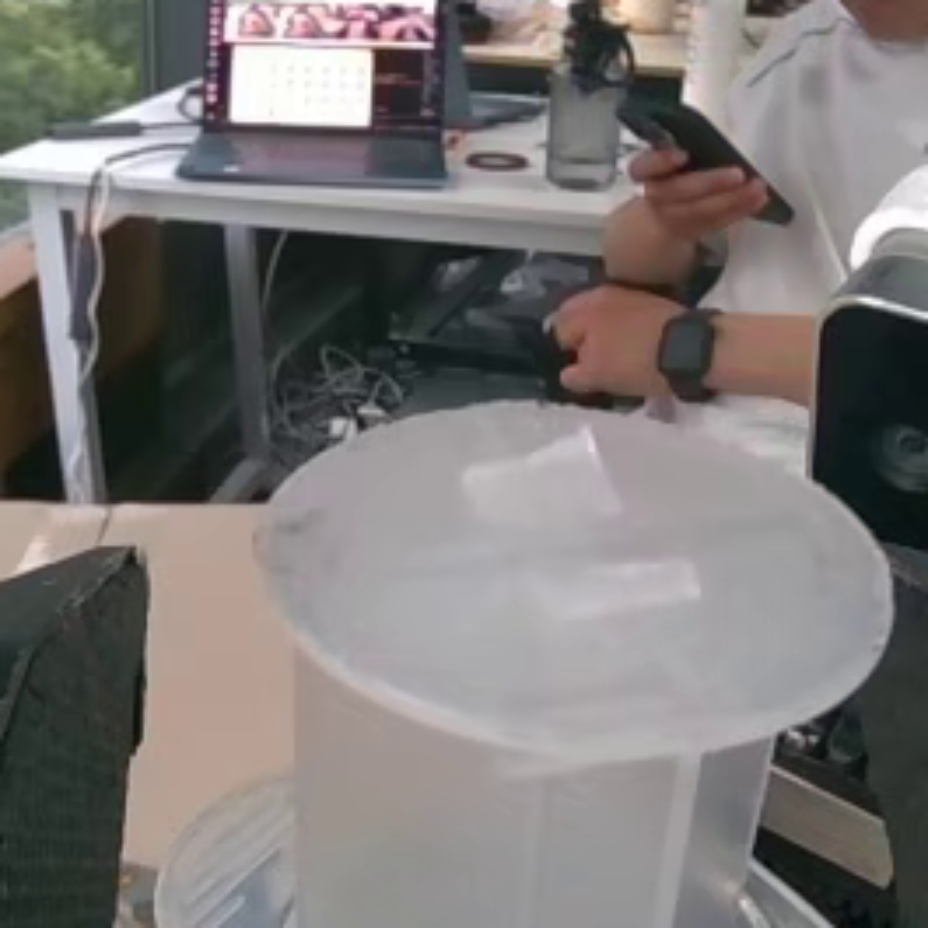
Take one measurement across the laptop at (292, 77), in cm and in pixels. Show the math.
Real size ≈ 25.8 cm
Edge pixels: (203, 76), (441, 81)
Apparent size = √((441 - 203)² + (81 - 76)²) = 238 px
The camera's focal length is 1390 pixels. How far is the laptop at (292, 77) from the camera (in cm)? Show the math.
Distance = focal length × real size / apparent size = 1390 × 25.8 / 238 = 150.7 cm
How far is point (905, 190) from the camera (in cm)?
15.0
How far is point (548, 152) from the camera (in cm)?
141.8
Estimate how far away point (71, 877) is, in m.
0.081
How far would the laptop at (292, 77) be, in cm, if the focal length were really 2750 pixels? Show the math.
Distance = focal length × real size / apparent size = 2750 × 25.8 / 238 = 298.1 cm
